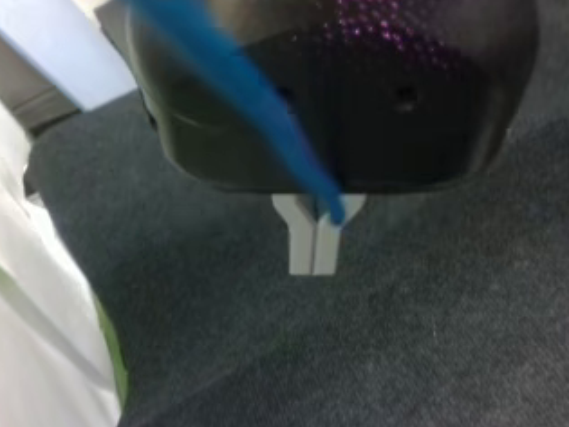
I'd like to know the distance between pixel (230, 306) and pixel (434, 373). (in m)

approx. 0.296m

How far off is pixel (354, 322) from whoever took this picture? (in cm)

approx. 51.5cm

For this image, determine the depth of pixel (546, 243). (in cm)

approx. 50.6cm

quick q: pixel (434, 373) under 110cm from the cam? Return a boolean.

true

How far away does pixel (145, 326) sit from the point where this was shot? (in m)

approx. 0.726m

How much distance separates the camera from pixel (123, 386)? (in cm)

approx. 65.8cm

